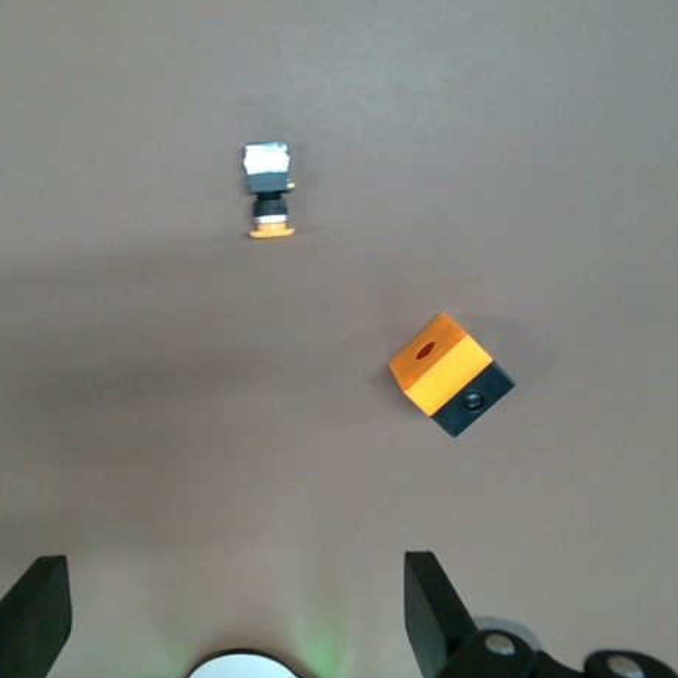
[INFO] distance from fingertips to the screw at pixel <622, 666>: 9.8 cm
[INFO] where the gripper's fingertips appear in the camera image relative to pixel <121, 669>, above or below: above
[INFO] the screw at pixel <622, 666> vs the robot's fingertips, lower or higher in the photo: lower
